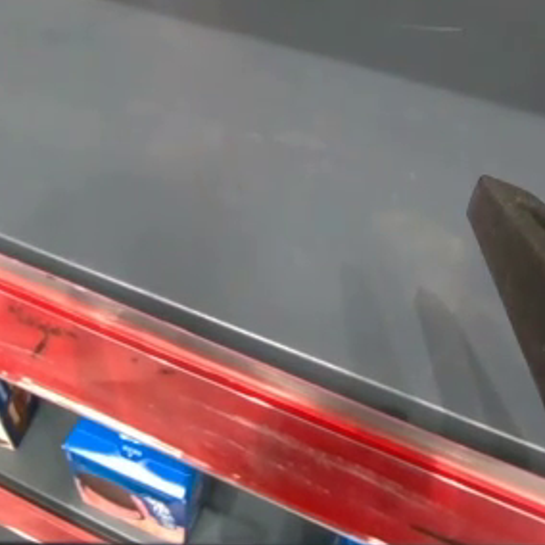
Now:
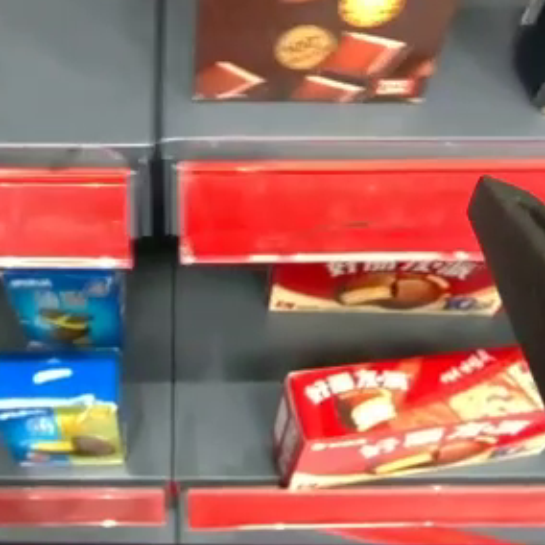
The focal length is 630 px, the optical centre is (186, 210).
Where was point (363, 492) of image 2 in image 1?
out of view
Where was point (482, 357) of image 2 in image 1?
out of view
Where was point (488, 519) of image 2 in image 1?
out of view
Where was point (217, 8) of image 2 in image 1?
out of view
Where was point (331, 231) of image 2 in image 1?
out of view
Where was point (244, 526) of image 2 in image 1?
out of view
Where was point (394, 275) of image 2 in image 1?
out of view
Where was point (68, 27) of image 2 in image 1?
out of view
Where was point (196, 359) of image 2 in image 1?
out of view
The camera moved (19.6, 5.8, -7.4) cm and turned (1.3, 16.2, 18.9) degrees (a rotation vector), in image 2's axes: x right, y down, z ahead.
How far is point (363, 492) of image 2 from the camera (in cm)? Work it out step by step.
Match in image 1: out of view, so can't triangulate
Depth ≈ 54.1 cm
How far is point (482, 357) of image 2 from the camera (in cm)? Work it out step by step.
Match in image 1: out of view, so can't triangulate
Depth ≈ 49.9 cm
